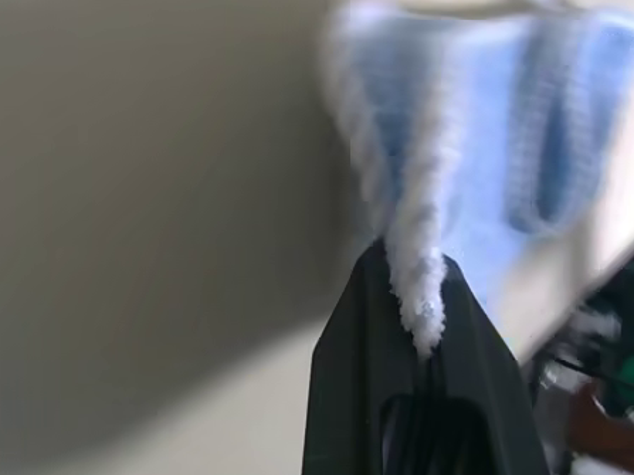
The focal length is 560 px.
[INFO] point (427, 240) depth (from camera): 0.109 metres
[INFO] point (402, 377) depth (from camera): 0.089 metres
[INFO] dist point (402, 377) to the white edging at (420, 264): 0.024 metres
[INFO] range to point (53, 207): 0.115 metres
[INFO] the white edging at (420, 264) depth (from camera): 0.105 metres
[INFO] point (185, 289) z-depth: 0.144 metres
